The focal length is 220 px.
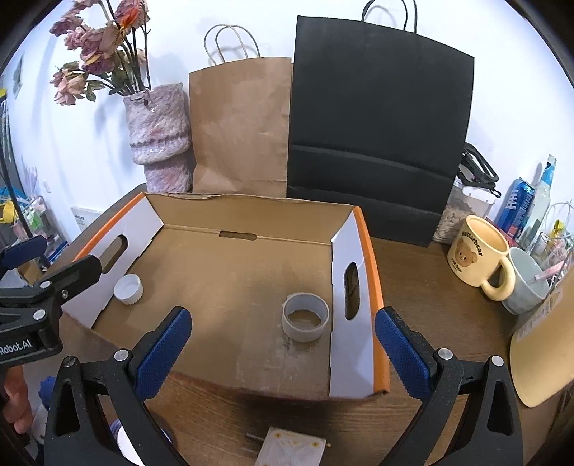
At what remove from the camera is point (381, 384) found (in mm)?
106

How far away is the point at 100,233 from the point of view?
0.215 metres

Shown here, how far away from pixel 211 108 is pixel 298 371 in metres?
0.412

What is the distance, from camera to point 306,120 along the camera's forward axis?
0.260m

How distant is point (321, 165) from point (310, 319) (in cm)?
20.5

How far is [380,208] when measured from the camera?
1.009 feet

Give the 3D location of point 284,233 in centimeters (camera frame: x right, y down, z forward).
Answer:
(0.1, -1.3, 31.3)

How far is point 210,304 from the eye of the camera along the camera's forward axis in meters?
0.232

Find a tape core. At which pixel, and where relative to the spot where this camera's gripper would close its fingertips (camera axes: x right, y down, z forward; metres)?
(306,322), offset (0.022, 0.046, 0.090)

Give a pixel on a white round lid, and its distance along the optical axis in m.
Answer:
(128, 289), 0.217 m

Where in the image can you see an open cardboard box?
(355, 287)

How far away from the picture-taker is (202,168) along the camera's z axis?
40.5 centimetres

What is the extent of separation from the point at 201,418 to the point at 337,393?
11.9cm

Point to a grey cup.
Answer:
[523, 284]

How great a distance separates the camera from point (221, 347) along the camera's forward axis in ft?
0.633

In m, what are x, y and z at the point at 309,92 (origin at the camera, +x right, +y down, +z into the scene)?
(0.032, -0.195, 0.236)

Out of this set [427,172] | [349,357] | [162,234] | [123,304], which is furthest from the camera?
[162,234]

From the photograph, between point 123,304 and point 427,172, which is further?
point 427,172

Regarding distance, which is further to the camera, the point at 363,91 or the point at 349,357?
the point at 363,91

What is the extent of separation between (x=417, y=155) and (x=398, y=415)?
0.309 m

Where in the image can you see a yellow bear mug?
[479, 256]

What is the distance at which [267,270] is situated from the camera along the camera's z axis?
0.275m
